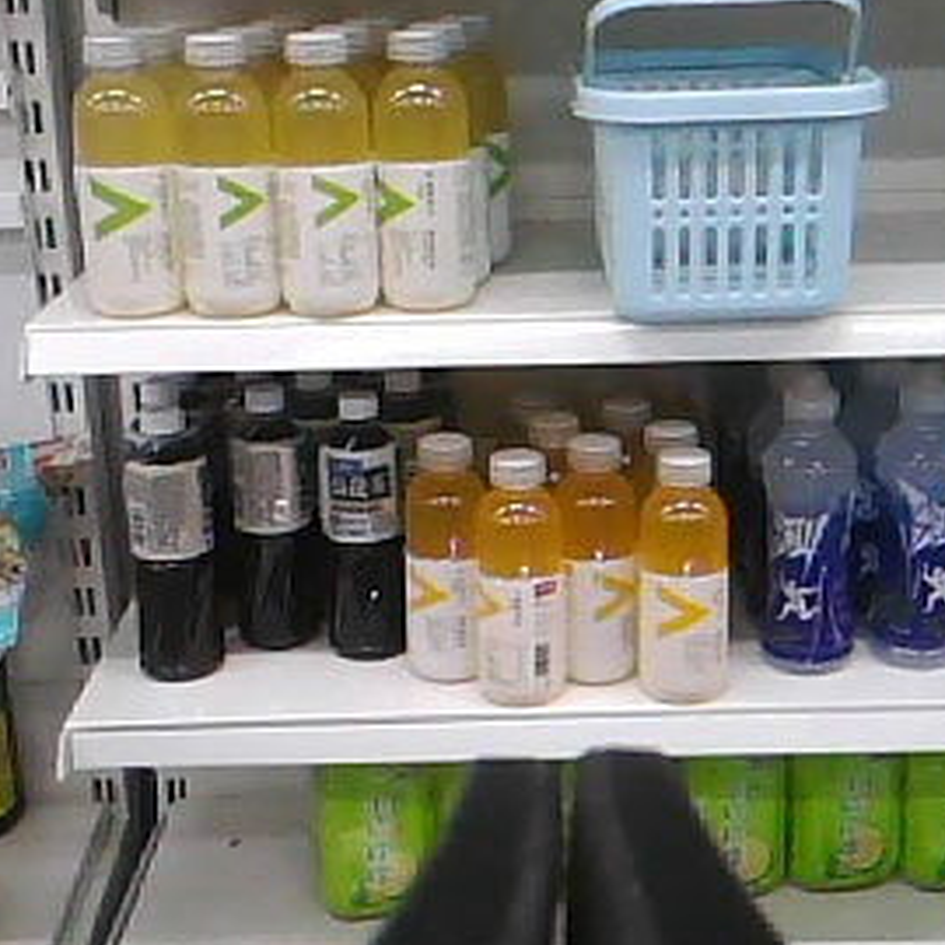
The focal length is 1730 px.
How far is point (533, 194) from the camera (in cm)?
147.7
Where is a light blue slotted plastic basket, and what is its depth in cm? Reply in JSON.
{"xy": [729, 197], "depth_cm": 109.5}
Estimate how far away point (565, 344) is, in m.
1.15
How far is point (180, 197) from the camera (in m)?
1.14
